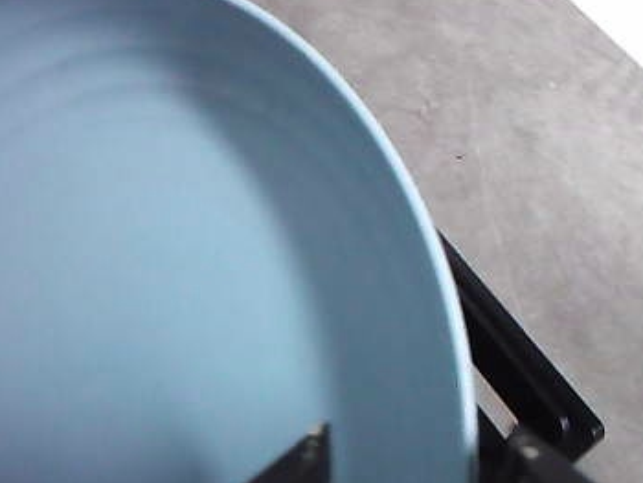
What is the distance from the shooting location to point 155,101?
0.177 meters

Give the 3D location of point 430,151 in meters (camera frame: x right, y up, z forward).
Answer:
(0.069, 0.057, 0.529)

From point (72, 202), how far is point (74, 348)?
31mm

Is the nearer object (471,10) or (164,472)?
(164,472)

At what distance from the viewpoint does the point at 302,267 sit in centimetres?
16.5

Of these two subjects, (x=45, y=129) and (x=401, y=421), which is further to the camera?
(x=45, y=129)

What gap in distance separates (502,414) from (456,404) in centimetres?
19.9

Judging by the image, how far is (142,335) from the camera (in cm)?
17.7

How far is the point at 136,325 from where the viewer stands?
0.178 metres

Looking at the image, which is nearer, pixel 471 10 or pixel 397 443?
pixel 397 443

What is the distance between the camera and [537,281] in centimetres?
47.3

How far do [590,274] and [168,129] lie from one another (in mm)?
384

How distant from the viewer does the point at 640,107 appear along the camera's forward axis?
0.733 metres

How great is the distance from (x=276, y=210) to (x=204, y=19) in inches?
1.53

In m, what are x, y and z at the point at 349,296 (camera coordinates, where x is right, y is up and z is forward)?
(0.005, -0.010, 0.159)

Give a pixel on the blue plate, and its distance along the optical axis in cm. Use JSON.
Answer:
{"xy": [114, 305], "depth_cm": 18.0}

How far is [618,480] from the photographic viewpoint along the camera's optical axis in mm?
384

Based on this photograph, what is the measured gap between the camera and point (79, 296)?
0.183 metres
